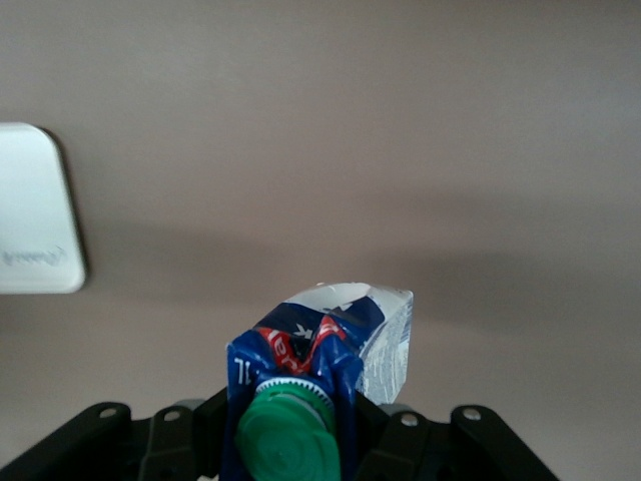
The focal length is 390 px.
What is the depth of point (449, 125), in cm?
44.7
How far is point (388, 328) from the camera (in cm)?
18.4
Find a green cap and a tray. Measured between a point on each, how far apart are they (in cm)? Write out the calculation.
Green cap: pixel (290, 446), depth ≈ 10.8 cm
Tray: pixel (34, 210), depth ≈ 49.9 cm
Gap across the image ≈ 37.9 cm
Depth gap = 49.9 - 10.8 = 39.1 cm
Total distance = √(gap across the image² + depth gap²) = √(37.9² + 39.1²) = 54.5 cm
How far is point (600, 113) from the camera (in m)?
0.434
